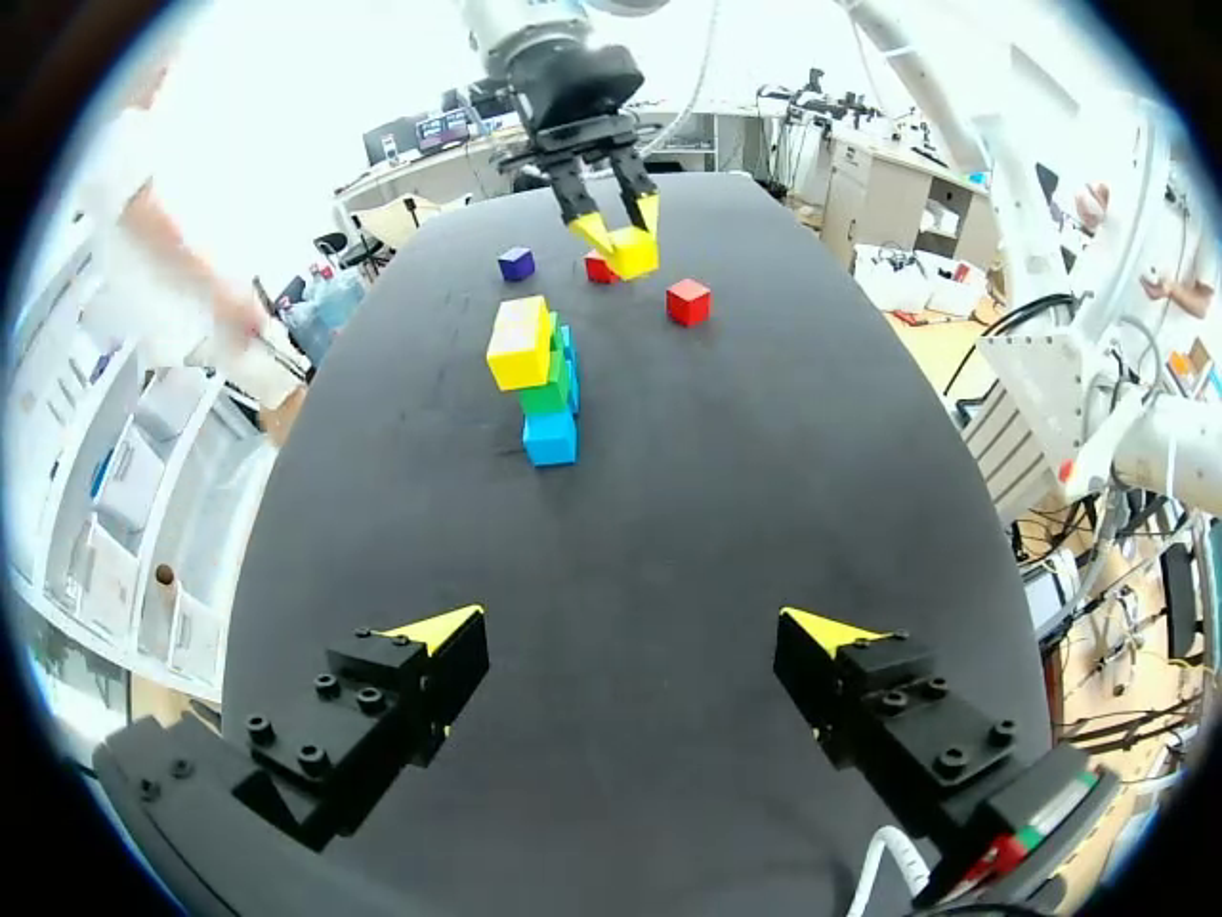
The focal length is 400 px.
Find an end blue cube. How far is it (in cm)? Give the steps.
Position in the image: (548, 434)
Endpoints: (524, 438), (577, 438)
Apparent size = 577 − 524 = 53 px
Real size ≈ 3.6 cm
Depth = focal length × real size / apparent size = 400 × 3.6 / 53 = 27.2 cm
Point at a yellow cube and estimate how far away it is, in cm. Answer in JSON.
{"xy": [520, 344], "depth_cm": 22.5}
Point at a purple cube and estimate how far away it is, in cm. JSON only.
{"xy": [516, 262], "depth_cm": 41.4}
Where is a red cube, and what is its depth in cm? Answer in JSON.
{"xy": [690, 300], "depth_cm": 33.5}
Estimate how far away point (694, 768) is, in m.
0.169
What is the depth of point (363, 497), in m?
0.282
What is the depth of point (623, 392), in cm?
31.8
